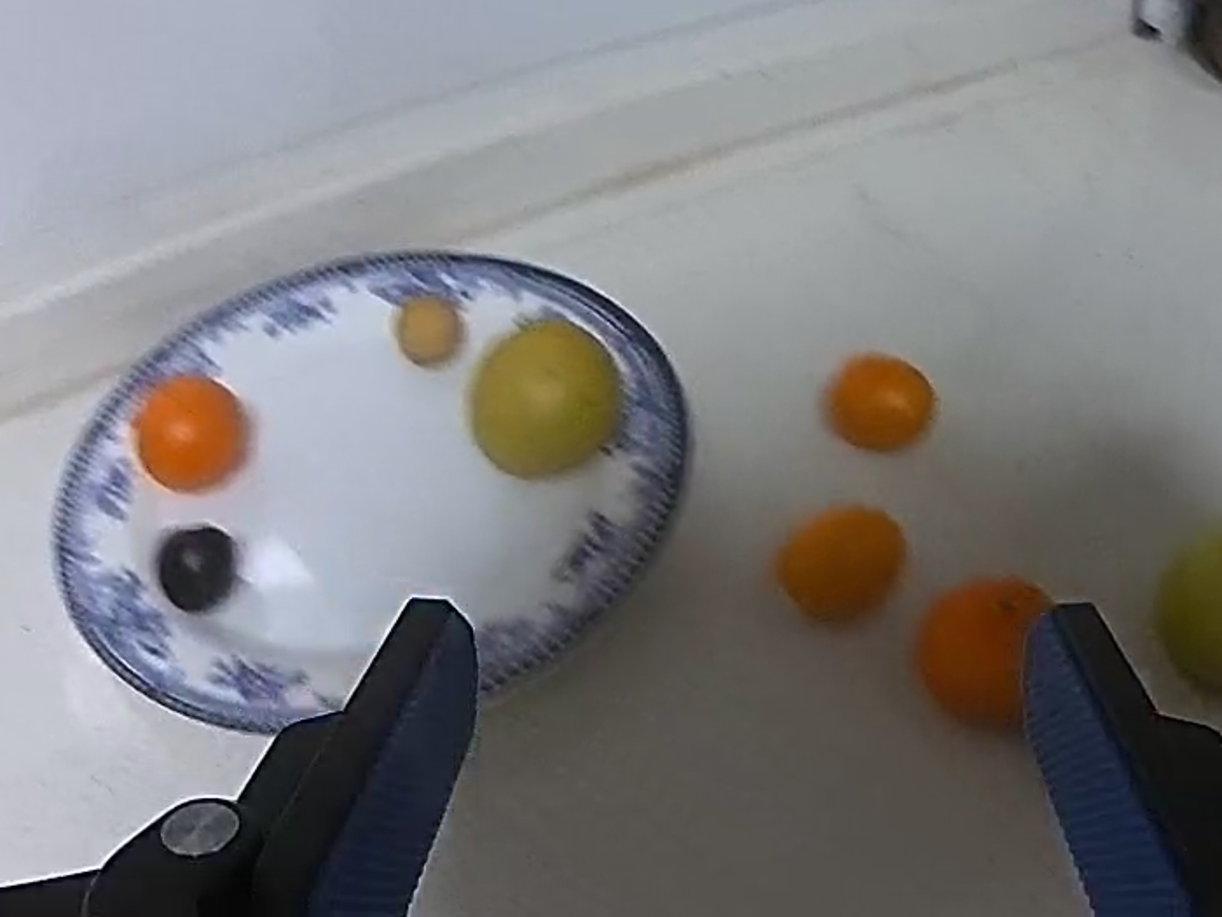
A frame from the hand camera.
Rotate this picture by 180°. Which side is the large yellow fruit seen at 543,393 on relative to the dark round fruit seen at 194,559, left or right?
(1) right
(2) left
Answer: 2
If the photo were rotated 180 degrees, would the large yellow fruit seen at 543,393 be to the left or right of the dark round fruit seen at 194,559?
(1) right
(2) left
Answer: 2
